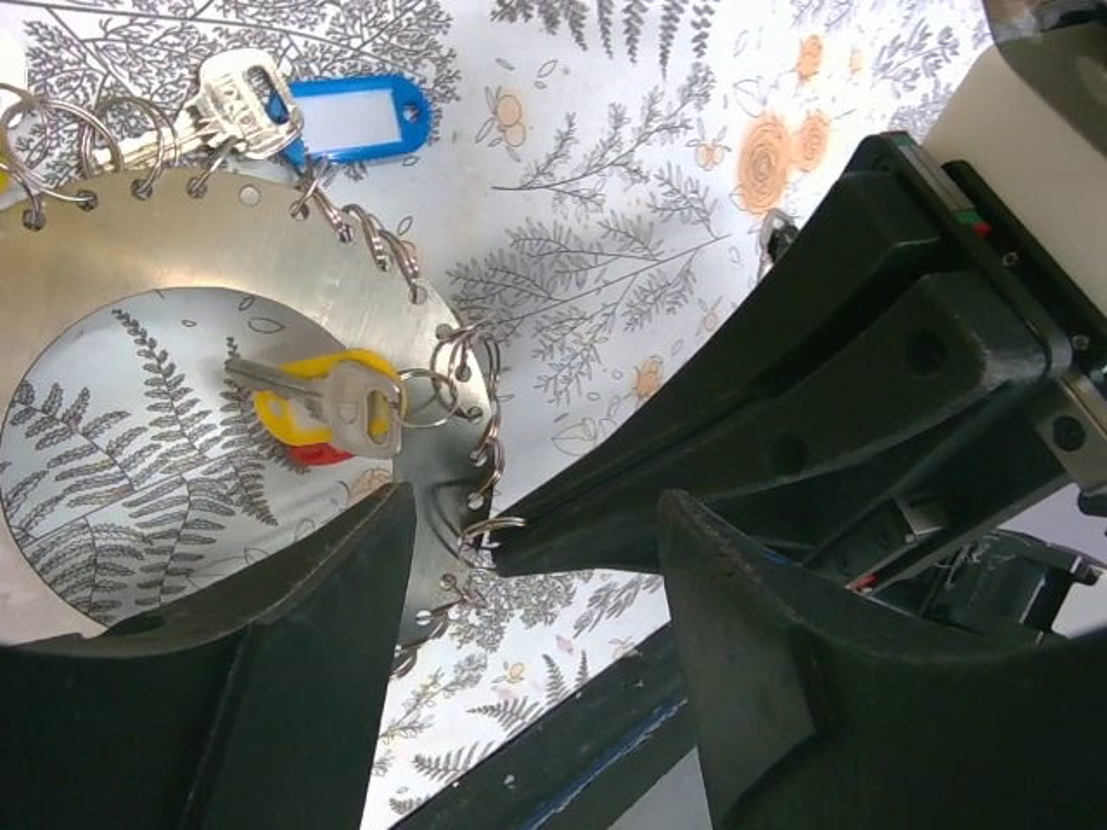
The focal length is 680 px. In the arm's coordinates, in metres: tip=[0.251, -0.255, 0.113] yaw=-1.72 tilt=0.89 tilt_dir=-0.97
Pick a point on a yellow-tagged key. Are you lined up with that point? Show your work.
Yellow-tagged key: at (294, 427)
Where the gripper would land if it went straight down: (436, 455)
Error right in the picture ≈ -0.021 m
Error up in the picture ≈ 0.002 m
Picture right, in the arm's axes = (cos(yaw), sin(yaw)) = (cos(-1.72), sin(-1.72)) = (-0.149, -0.989)
Picture up, in the arm's axes = (-sin(yaw), cos(yaw)) = (0.989, -0.149)
Move = error right × picture right + error up × picture up = -0.021 × (-0.149, -0.989) + 0.002 × (0.989, -0.149) = (0.005, 0.020) m
Target = tip + move = (0.251, -0.255) + (0.005, 0.020) = (0.256, -0.235) m
Length of the move = √(0.005² + 0.020²) = 0.021 m
Lined up (within 0.02 m)? 0.021 ≥ 0.02, so no
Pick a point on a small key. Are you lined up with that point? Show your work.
Small key: at (225, 111)
Where the gripper would land if it went straight down: (436, 455)
Error right in the picture ≈ -0.024 m
Error up in the picture ≈ 0.084 m
Picture right, in the arm's axes = (cos(yaw), sin(yaw)) = (cos(-1.72), sin(-1.72)) = (-0.149, -0.989)
Picture up, in the arm's axes = (-sin(yaw), cos(yaw)) = (0.989, -0.149)
Move = error right × picture right + error up × picture up = -0.024 × (-0.149, -0.989) + 0.084 × (0.989, -0.149) = (0.087, 0.011) m
Target = tip + move = (0.251, -0.255) + (0.087, 0.011) = (0.338, -0.244) m
Length of the move = √(0.087² + 0.011²) = 0.088 m
Lined up (within 0.02 m)? 0.088 ≥ 0.02, so no
